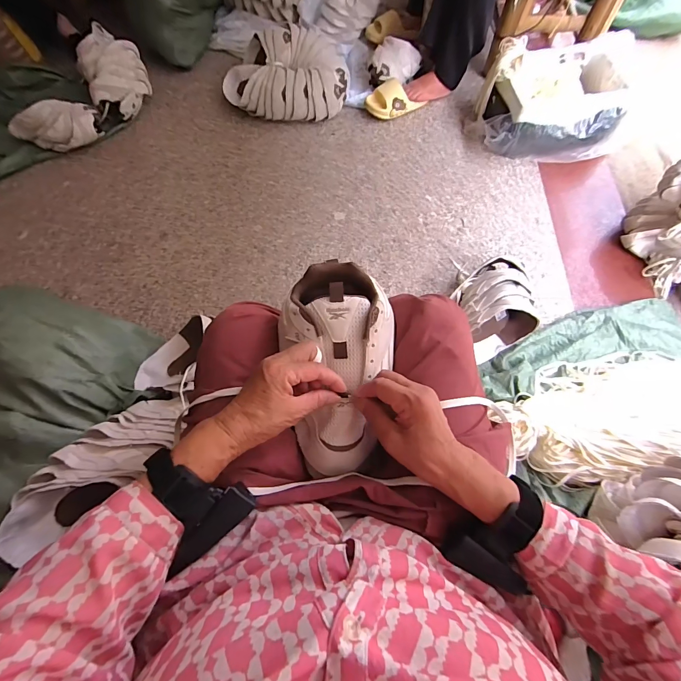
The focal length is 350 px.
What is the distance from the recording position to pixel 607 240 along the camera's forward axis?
3.293 ft

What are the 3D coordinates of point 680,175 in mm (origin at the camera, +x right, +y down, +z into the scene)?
(839, -408, 856)

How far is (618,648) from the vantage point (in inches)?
10.39

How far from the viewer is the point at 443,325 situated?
407 mm

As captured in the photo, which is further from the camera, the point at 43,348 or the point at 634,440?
the point at 634,440

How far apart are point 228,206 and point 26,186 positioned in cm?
68.3

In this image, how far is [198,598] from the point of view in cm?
30.4

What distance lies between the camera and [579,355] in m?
0.854

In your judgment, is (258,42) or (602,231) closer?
(602,231)

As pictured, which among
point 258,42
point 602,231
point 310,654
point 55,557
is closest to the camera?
point 310,654

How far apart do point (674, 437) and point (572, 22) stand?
1.355m

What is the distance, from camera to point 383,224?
3.403 ft

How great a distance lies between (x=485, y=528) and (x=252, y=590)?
208 mm

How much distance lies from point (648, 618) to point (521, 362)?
0.625 metres

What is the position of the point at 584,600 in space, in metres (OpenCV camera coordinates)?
(0.193, 0.206, 0.274)

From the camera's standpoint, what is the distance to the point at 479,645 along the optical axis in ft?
0.723

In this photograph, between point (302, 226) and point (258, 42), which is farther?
point (258, 42)

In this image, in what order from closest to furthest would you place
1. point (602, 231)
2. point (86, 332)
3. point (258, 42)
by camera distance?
point (86, 332)
point (602, 231)
point (258, 42)

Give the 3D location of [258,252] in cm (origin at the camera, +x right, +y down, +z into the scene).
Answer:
(-23.9, -25.6, 101.0)

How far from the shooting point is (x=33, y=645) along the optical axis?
0.716 feet

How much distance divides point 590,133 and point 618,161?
0.237 metres

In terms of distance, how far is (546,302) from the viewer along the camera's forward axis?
926 millimetres

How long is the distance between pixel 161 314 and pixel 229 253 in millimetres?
255
